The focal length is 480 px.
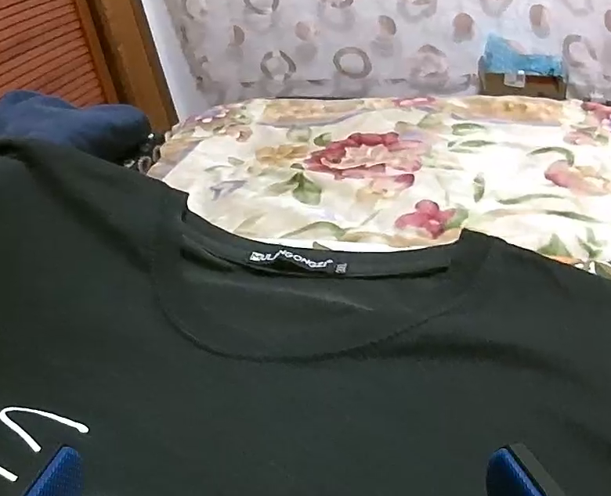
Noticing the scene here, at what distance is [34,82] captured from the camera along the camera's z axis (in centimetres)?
93.9

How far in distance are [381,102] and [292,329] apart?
1.08 meters

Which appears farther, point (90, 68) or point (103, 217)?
point (90, 68)

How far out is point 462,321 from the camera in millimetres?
220

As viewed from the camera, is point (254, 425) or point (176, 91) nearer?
point (254, 425)

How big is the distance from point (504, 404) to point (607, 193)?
2.432 feet

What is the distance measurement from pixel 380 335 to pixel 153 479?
120mm

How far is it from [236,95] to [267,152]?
1.11 meters

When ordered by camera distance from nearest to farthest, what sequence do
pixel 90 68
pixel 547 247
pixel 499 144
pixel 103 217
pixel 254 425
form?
pixel 254 425 → pixel 103 217 → pixel 547 247 → pixel 499 144 → pixel 90 68

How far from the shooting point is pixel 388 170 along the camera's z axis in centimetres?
90.5

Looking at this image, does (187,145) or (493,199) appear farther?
(187,145)

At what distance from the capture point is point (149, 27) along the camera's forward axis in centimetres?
179.3

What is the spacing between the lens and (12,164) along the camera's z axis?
275 mm

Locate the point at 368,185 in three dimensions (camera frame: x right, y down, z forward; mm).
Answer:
(112, -114, 868)

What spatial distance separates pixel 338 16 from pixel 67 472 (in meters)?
1.88

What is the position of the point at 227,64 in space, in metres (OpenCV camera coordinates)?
(-0.320, -0.785, 1.957)

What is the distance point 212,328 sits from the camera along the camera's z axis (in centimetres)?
23.5

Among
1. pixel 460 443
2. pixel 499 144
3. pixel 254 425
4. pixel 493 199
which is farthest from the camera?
pixel 499 144

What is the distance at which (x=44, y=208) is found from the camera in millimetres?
270

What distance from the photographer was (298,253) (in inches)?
10.74

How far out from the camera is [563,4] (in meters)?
1.39

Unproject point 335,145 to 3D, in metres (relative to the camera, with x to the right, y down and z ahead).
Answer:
(0.064, -0.218, 1.027)

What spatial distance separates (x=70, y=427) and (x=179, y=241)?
0.13 m
